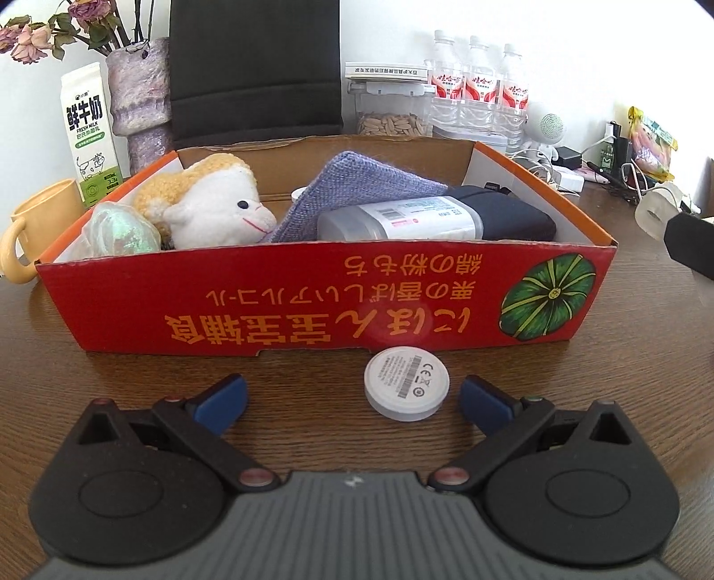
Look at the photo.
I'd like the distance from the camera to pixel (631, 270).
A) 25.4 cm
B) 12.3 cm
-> A) 25.4 cm
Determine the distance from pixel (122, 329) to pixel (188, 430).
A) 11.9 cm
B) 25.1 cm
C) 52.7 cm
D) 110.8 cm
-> A) 11.9 cm
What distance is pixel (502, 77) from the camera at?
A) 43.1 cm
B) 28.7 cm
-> A) 43.1 cm
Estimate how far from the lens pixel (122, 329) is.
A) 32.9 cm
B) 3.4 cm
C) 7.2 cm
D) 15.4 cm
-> D) 15.4 cm
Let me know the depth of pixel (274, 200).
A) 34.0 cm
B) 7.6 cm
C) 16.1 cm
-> A) 34.0 cm
